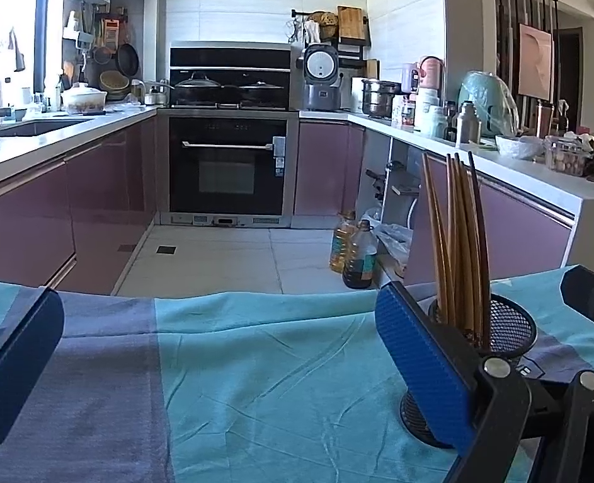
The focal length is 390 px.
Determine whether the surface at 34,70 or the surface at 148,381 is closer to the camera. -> the surface at 148,381
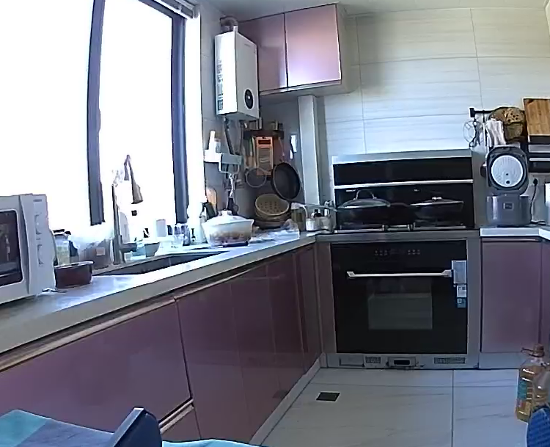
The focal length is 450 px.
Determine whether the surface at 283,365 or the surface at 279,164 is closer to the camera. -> the surface at 283,365
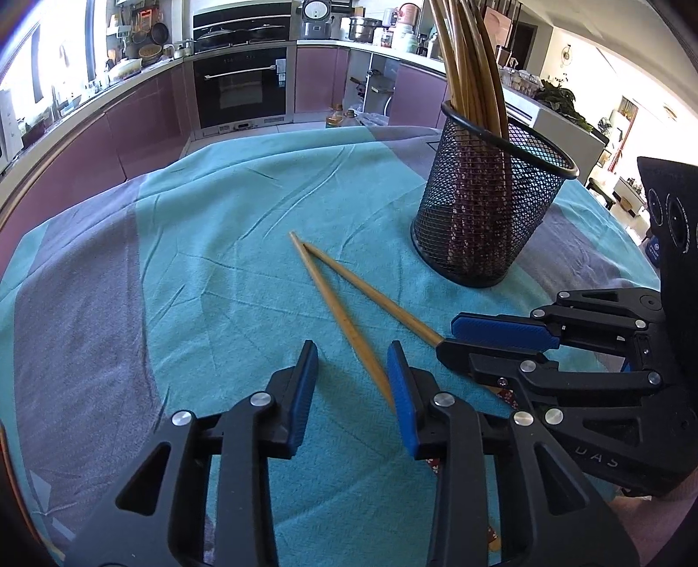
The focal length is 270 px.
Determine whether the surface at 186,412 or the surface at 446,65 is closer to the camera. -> the surface at 186,412
